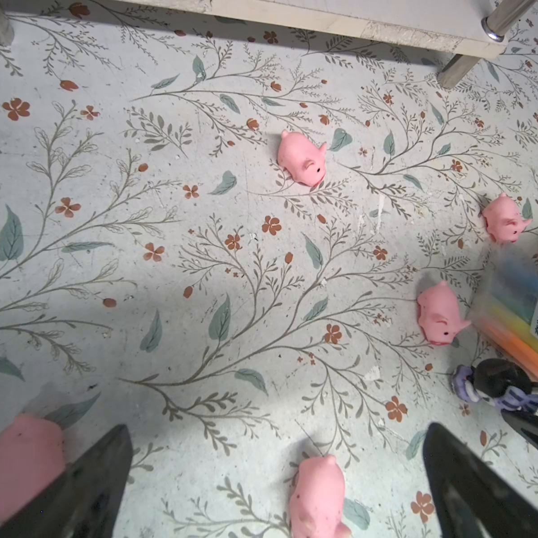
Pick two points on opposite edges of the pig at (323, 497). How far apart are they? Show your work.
Real span ~ 3.4 cm
Opposite edges: (289, 502), (344, 495)
Span in the image = sqrt((344 - 289)**2 + (502 - 495)**2) = 55 px
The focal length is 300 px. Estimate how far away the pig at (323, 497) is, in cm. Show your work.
Depth = focal length * real span / span in the image = 300 * 3.4 / 55 = 18.5 cm
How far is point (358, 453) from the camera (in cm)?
21.9
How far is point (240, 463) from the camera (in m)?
0.194
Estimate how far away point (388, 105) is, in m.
0.339
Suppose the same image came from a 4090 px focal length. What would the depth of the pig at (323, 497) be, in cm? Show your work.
Depth = focal length * real span / span in the image = 4090 * 3.4 / 55 = 252.8 cm
